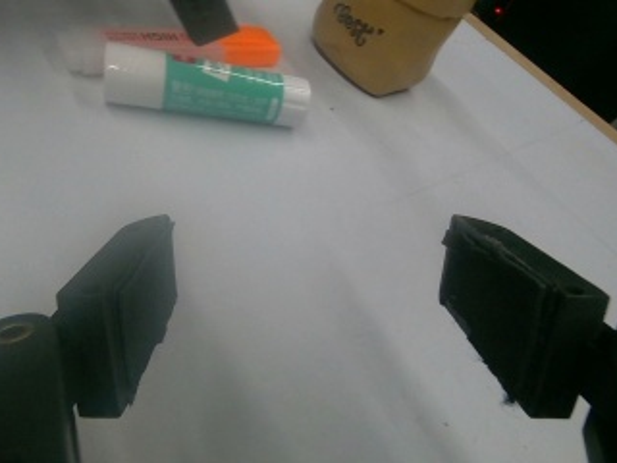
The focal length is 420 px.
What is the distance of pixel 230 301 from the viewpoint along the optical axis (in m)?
0.153

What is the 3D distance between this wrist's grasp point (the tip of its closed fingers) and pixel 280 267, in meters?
0.059

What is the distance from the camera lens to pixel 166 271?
91 millimetres

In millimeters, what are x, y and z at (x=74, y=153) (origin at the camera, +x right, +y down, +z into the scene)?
(-97, -32, 165)

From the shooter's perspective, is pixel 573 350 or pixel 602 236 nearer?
pixel 573 350

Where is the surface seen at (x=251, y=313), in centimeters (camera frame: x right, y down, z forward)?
(-2.1, 3.0, 15.4)

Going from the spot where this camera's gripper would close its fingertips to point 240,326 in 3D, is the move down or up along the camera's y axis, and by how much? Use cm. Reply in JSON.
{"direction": "down", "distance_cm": 2.6}

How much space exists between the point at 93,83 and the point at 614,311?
0.963ft

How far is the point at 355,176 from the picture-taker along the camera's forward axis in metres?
0.224

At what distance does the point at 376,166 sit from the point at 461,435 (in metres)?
0.136

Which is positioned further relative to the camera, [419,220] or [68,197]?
[419,220]

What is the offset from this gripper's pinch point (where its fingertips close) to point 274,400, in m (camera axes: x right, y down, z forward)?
(-0.011, 0.048, 0.026)

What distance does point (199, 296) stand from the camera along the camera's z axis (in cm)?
15.0

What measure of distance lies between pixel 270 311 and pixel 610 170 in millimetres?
321

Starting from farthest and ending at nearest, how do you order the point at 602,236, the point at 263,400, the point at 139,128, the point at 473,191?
the point at 602,236 → the point at 473,191 → the point at 139,128 → the point at 263,400

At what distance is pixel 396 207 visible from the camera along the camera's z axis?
0.726ft

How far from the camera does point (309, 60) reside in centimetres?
27.9

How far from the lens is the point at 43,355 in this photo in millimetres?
57

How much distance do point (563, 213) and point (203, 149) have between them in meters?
0.231

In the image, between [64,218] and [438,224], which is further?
[438,224]

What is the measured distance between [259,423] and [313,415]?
1.9 centimetres

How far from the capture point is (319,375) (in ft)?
0.491

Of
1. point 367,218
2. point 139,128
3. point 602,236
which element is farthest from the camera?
point 602,236

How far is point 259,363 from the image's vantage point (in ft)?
0.471

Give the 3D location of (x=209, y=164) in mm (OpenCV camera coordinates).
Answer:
(-46, -31, 189)

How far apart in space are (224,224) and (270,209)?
2.4 centimetres

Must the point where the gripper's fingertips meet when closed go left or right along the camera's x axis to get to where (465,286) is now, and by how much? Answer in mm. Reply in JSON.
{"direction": "right", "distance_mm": 35}
